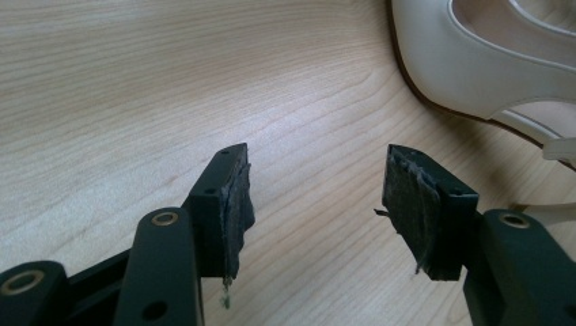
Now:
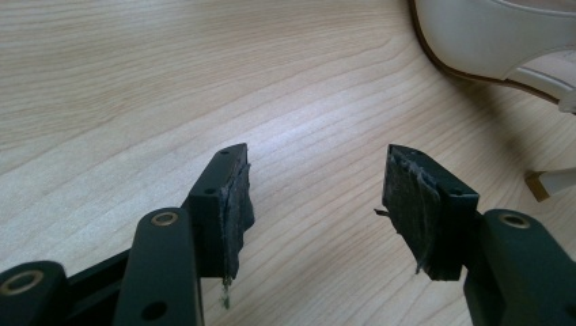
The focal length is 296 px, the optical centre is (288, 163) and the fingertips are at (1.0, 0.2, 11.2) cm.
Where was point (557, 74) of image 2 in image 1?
[542, 118]
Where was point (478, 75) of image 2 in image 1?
[463, 112]
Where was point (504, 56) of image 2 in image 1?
[489, 98]
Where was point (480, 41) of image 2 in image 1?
[463, 80]
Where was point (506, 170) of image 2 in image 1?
[489, 206]
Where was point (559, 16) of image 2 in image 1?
[542, 65]
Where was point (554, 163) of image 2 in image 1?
[535, 195]
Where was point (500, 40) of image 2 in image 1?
[484, 81]
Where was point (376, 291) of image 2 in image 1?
out of view
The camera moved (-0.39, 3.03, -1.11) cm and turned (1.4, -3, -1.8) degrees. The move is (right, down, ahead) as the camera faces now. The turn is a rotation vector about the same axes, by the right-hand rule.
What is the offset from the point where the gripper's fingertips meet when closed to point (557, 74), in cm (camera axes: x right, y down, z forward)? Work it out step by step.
Same point in image 1: (542, 118)
Lens distortion: small
With the camera's turn undone = (542, 118) rotated by (-1.4, 3, 1.8) degrees = (571, 132)
Disparity in y = 132 − 74 = 58 px
Pixels from centre = 132 − 163 = -31 px
Depth = (focal length × move down − pixels from centre × move ahead) / disparity = (296 × 3.03 − (-31) × (-1.11)) / 58 = (896.88 − 34.41) / 58 = 862.47 / 58 = 14.9 cm
Right of the camera ≈ 13.7 cm
Down from the camera ≈ -4.5 cm
Offset = (right, down, depth) − fingertips = (13.7, -4.5, 14.9) − (1.0, 0.2, 11.2) = (12.7, -4.7, 3.7) cm
Between the fingers? no
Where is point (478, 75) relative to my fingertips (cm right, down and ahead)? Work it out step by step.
Same point in image 1: (463, 112)
Lens distortion: small
With the camera's turn undone = (463, 112) rotated by (-1.4, 3, 1.8) degrees = (485, 124)
Disparity in y = 124 − 75 = 49 px
Pixels from centre = 124 − 163 = -39 px
Depth = (focal length × move down − pixels from centre × move ahead) / disparity = (296 × 3.03 − (-39) × (-1.11)) / 49 = (896.88 − 43.29) / 49 = 853.59 / 49 = 17.4 cm
Right of the camera = (x − centre x) × depth / focal length = (478 − 288) × 17.4 / 296 = 11.2 cm
Down from the camera = (y − centre y) × depth / focal length = (75 − 163) × 17.4 / 296 = -5.2 cm
Offset = (right, down, depth) − fingertips = (11.2, -5.2, 17.4) − (1.0, 0.2, 11.2) = (10.2, -5.4, 6.2) cm
Between the fingers? no
